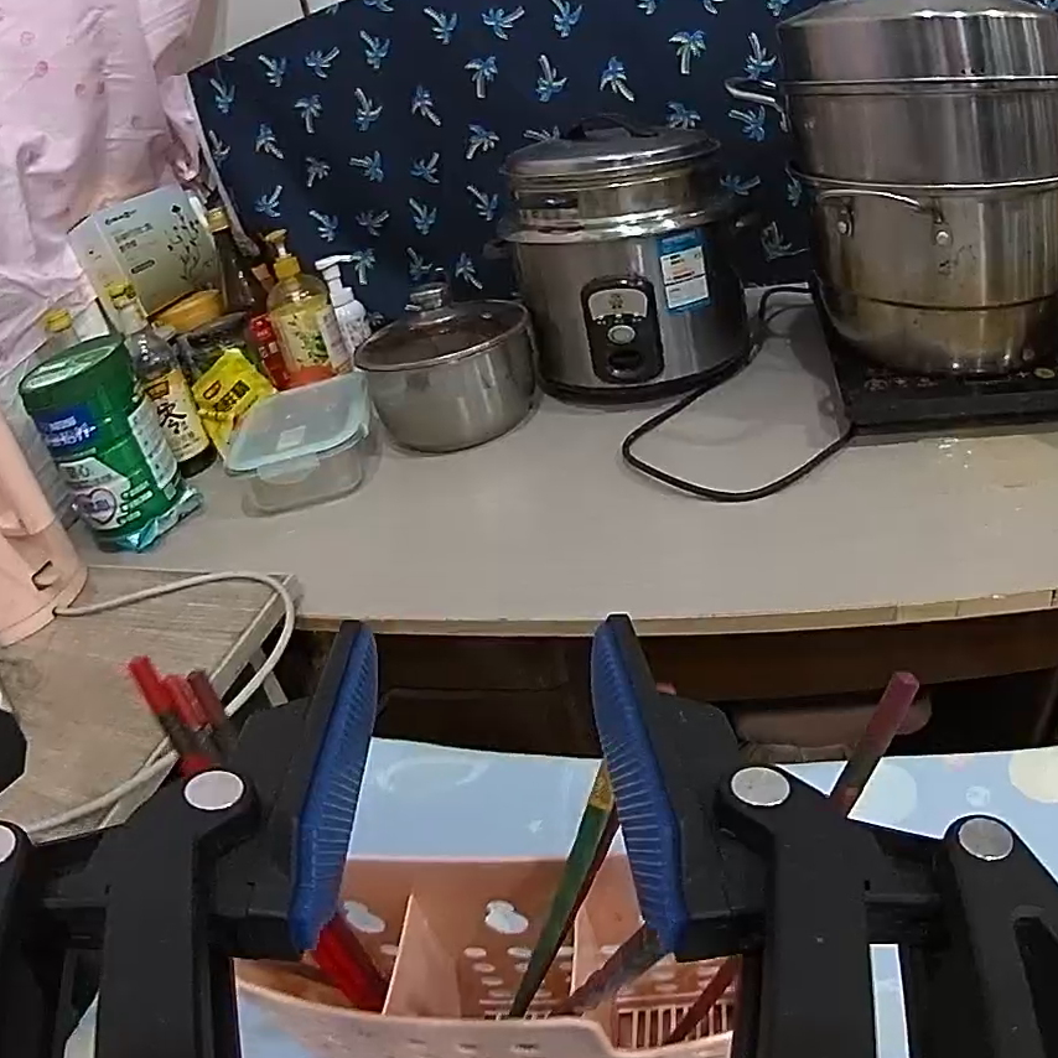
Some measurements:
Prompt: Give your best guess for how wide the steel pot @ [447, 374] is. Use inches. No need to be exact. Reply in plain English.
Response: It's about 7 inches across.

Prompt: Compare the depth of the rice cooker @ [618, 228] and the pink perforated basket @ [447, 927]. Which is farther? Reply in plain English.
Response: It's the rice cooker.

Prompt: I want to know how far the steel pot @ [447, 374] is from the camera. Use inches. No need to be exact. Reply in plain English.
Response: Roughly 30 inches.

